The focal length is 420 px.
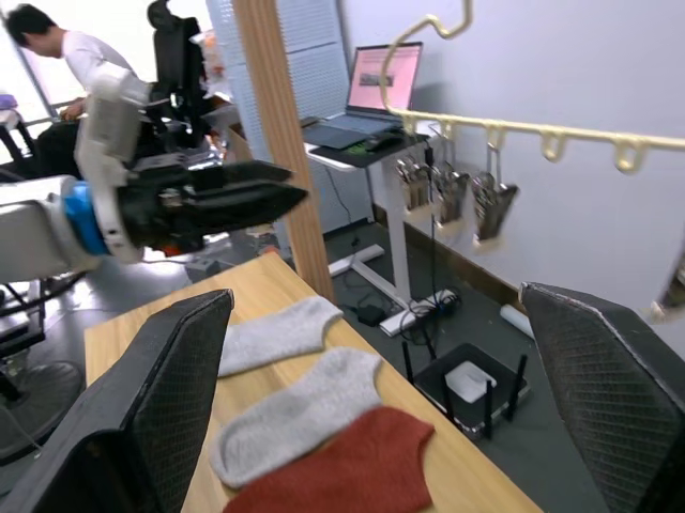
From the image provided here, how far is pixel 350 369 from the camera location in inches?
17.15

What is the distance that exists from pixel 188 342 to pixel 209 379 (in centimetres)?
1.4

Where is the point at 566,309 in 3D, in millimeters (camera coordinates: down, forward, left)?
(12, 86, -47)

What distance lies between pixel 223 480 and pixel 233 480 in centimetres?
1.1

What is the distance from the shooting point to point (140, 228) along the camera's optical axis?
251 millimetres

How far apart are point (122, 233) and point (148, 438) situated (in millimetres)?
218

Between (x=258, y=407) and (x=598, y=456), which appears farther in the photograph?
(x=258, y=407)

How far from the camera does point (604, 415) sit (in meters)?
0.07

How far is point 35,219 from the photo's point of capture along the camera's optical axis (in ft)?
0.78

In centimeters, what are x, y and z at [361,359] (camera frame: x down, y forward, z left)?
(11.5, 44.8, -2.0)

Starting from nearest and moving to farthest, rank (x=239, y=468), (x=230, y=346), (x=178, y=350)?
(x=178, y=350) < (x=239, y=468) < (x=230, y=346)

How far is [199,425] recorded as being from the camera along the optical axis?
0.08 metres

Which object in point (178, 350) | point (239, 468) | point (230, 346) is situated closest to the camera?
point (178, 350)

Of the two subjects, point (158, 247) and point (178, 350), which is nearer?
point (178, 350)

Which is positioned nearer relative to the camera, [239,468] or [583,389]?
[583,389]

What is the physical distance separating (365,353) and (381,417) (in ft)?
0.30

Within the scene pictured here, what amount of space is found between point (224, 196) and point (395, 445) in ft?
0.82

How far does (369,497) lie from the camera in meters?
0.32

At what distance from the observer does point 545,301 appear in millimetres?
96

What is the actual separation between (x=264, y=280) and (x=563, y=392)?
1.864 feet

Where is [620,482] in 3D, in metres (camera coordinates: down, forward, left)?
(0.039, 0.070, -0.047)

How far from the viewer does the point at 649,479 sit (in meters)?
0.06

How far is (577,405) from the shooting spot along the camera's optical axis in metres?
0.08
